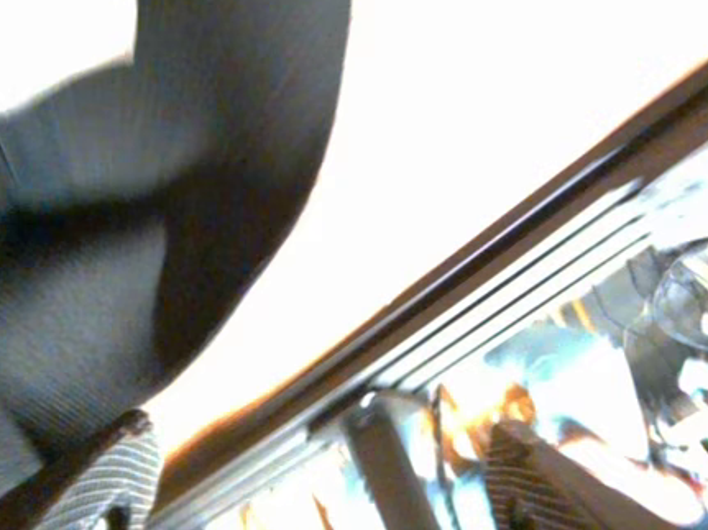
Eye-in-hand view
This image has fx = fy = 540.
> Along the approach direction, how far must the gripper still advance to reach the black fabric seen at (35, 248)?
6.1 cm
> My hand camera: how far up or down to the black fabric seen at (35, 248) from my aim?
0.8 cm up
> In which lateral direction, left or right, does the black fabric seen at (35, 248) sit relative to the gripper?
Left
